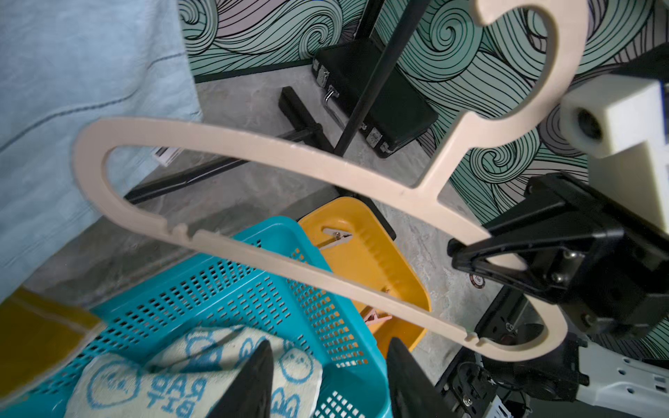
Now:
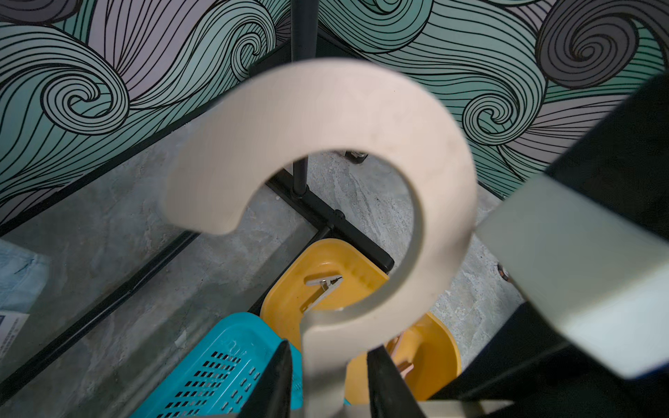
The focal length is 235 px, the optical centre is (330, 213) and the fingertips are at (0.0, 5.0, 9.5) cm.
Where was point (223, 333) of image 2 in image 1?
[270, 227]
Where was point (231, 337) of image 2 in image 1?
[275, 233]
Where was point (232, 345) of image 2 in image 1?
[273, 241]
